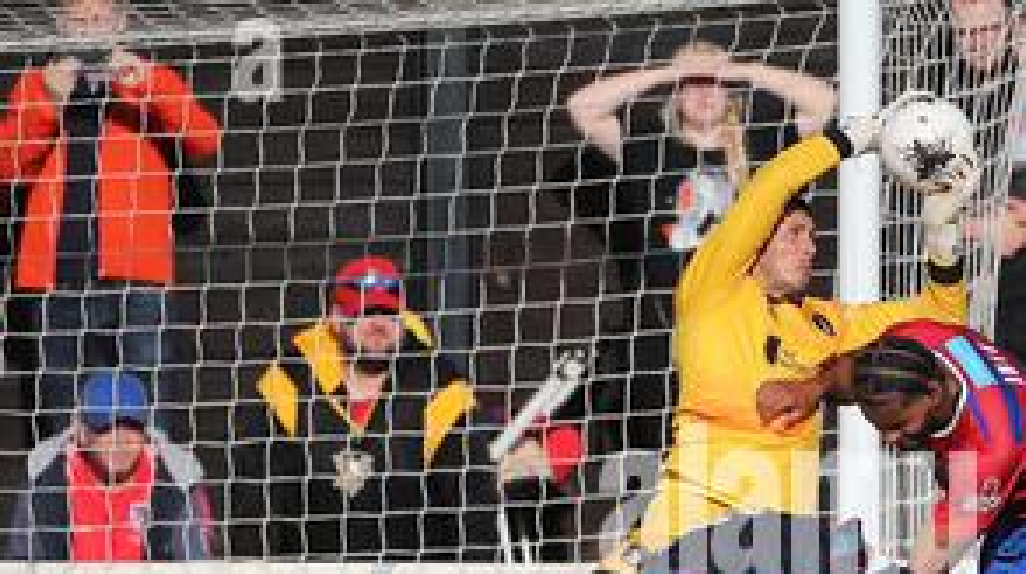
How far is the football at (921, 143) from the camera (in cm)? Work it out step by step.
Endpoints: (876, 143), (976, 143)
True size ≈ 27.9 cm
Size in pixels = 976 - 876 = 100 px
Focal length ≈ 4030 px
Depth = focal length · true size / size in pixels = 4030 · 27.9 / 100 = 1124.4 cm
